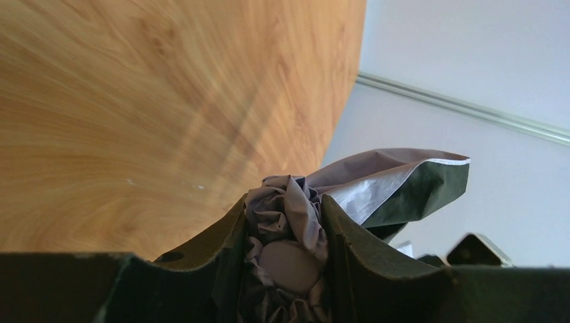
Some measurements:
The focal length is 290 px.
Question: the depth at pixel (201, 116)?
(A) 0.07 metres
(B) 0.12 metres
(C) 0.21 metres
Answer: C

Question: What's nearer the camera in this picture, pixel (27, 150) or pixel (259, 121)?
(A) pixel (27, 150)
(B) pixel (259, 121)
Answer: A

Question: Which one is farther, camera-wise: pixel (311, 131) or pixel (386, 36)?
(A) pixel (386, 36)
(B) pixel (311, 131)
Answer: A

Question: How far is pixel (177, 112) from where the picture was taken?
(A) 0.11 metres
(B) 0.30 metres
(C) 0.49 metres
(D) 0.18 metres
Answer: D

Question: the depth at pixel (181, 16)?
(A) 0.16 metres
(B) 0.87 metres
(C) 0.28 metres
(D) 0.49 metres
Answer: A

